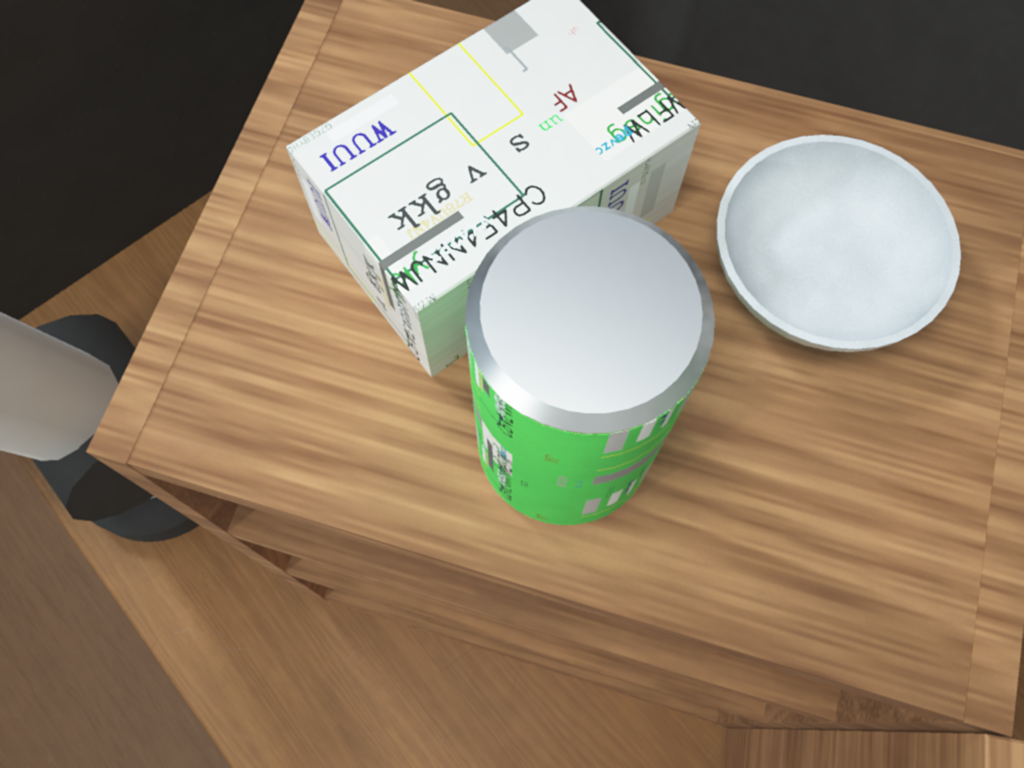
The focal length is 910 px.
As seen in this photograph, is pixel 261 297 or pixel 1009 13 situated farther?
pixel 1009 13

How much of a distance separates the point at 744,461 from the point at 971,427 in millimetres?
91

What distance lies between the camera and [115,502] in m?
0.650

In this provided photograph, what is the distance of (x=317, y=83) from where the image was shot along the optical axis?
1.345 ft

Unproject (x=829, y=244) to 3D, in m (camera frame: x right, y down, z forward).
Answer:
(0.132, -0.058, 0.378)

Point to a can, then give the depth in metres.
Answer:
(582,357), 0.233 metres

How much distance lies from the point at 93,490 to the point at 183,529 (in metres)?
0.135

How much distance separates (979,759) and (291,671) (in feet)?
1.746

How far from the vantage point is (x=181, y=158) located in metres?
1.054

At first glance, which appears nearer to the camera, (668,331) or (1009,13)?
(668,331)

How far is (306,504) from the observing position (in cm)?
34.3

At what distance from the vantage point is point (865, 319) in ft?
1.195

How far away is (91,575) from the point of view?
167.7 cm

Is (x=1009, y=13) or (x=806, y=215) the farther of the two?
(x=1009, y=13)

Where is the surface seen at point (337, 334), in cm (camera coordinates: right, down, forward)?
(-7.0, -2.0, 36.7)

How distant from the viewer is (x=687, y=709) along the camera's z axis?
0.695 metres

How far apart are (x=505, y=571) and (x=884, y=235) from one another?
0.208 meters

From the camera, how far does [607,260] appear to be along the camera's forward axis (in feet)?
0.795

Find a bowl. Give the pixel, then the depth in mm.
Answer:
(837, 243), 378 mm
